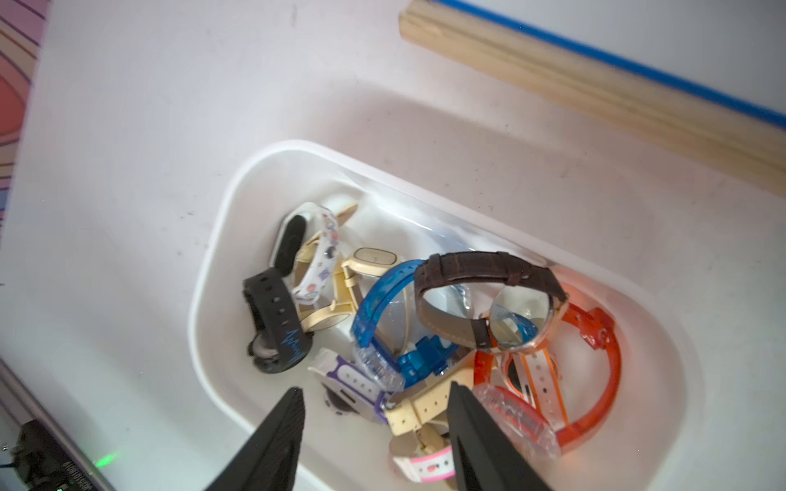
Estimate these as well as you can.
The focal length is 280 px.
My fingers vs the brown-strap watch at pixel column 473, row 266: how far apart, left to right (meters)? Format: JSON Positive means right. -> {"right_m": 0.042}
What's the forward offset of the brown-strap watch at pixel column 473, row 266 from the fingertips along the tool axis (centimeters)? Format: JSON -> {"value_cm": 4.9}
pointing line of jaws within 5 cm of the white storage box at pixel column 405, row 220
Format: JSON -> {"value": true}
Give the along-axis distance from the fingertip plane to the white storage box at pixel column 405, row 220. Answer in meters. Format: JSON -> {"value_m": 0.123}
